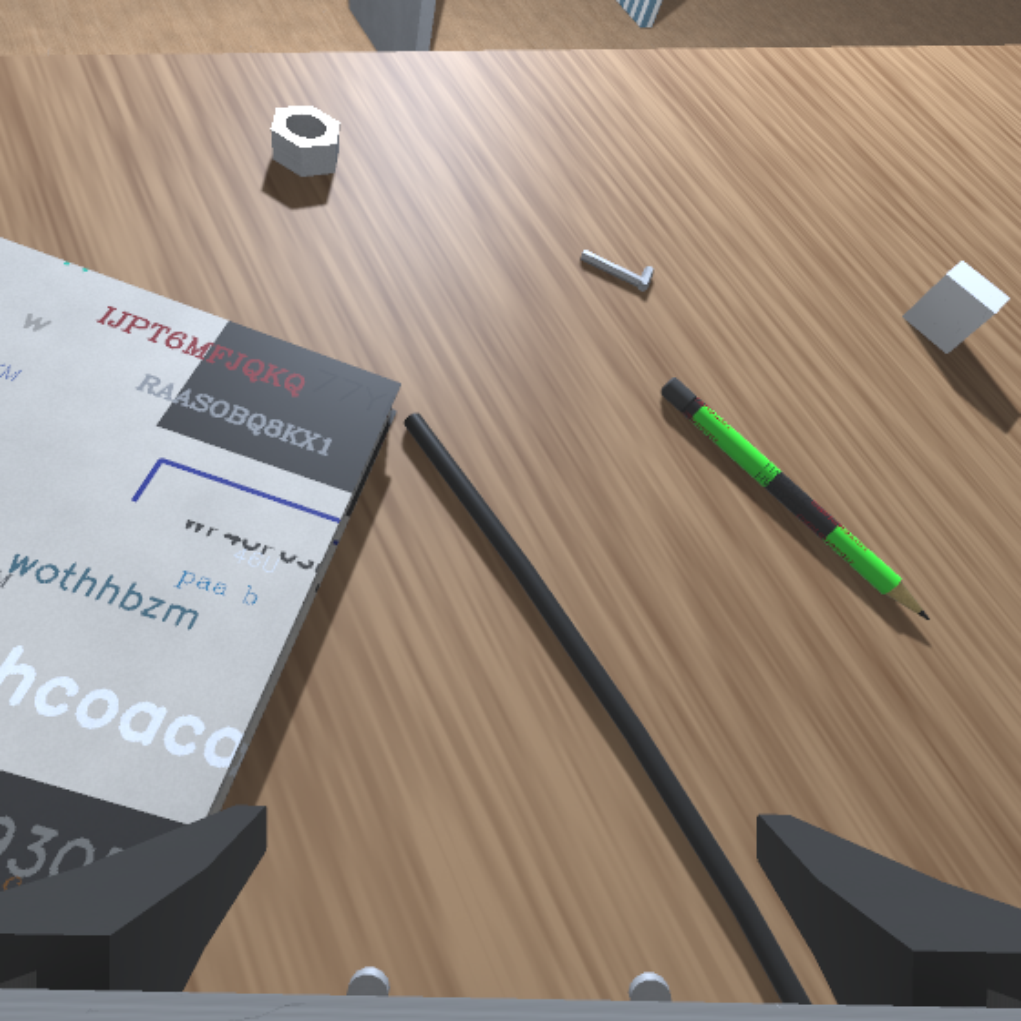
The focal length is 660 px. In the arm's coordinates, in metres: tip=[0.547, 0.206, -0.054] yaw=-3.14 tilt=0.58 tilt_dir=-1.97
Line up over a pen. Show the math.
Pen: pixel (790, 495)
Where the gripper would land: (472, 841)
Error right in the image ≈ 0.117 m
Error up in the image ≈ 0.121 m
Image right, in the arm's axes = (cos(yaw), sin(yaw)) = (cos(-3.14), sin(-3.14)) = (-1.000, -0.002)
Image up, in the arm's axes = (-sin(yaw), cos(yaw)) = (0.002, -1.000)
Move = error right * image right + error up * image up = 0.117 * (-1.000, -0.002) + 0.121 * (0.002, -1.000) = (-0.117, -0.121) m
Target = tip + move = (0.547, 0.206) + (-0.117, -0.121) = (0.430, 0.085) m
Length of the move = sqrt((-0.117)^2 + (-0.121)^2) = 0.168 m
Already lined up (within 0.02 m)? 0.168 >= 0.02, so no
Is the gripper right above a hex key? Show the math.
Hex key: pixel (620, 270)
Where the gripper would land: (472, 841)
Error right in the image ≈ 0.057 m
Error up in the image ≈ 0.231 m
Image right, in the arm's axes = (cos(yaw), sin(yaw)) = (cos(-3.14), sin(-3.14)) = (-1.000, -0.002)
Image up, in the arm's axes = (-sin(yaw), cos(yaw)) = (0.002, -1.000)
Move = error right * image right + error up * image up = 0.057 * (-1.000, -0.002) + 0.231 * (0.002, -1.000) = (-0.057, -0.231) m
Target = tip + move = (0.547, 0.206) + (-0.057, -0.231) = (0.490, -0.025) m
Length of the move = sqrt((-0.057)^2 + (-0.231)^2) = 0.238 m
Lined up (within 0.02 m)? 0.238 >= 0.02, so no
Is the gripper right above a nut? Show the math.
Nut: pixel (299, 150)
Where the gripper would land: (472, 841)
Error right in the image ≈ -0.086 m
Error up in the image ≈ 0.249 m
Image right, in the arm's axes = (cos(yaw), sin(yaw)) = (cos(-3.14), sin(-3.14)) = (-1.000, -0.002)
Image up, in the arm's axes = (-sin(yaw), cos(yaw)) = (0.002, -1.000)
Move = error right * image right + error up * image up = -0.086 * (-1.000, -0.002) + 0.249 * (0.002, -1.000) = (0.086, -0.249) m
Target = tip + move = (0.547, 0.206) + (0.086, -0.249) = (0.633, -0.043) m
Length of the move = sqrt(0.086^2 + (-0.249)^2) = 0.263 m
Lined up (within 0.02 m)? 0.263 >= 0.02, so no
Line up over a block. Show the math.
Block: pixel (956, 307)
Where the gripper would land: (472, 841)
Error right in the image ≈ 0.226 m
Error up in the image ≈ 0.239 m
Image right, in the arm's axes = (cos(yaw), sin(yaw)) = (cos(-3.14), sin(-3.14)) = (-1.000, -0.002)
Image up, in the arm's axes = (-sin(yaw), cos(yaw)) = (0.002, -1.000)
Move = error right * image right + error up * image up = 0.226 * (-1.000, -0.002) + 0.239 * (0.002, -1.000) = (-0.226, -0.239) m
Target = tip + move = (0.547, 0.206) + (-0.226, -0.239) = (0.321, -0.033) m
Length of the move = sqrt((-0.226)^2 + (-0.239)^2) = 0.329 m
Already lined up (within 0.02 m)? 0.329 >= 0.02, so no
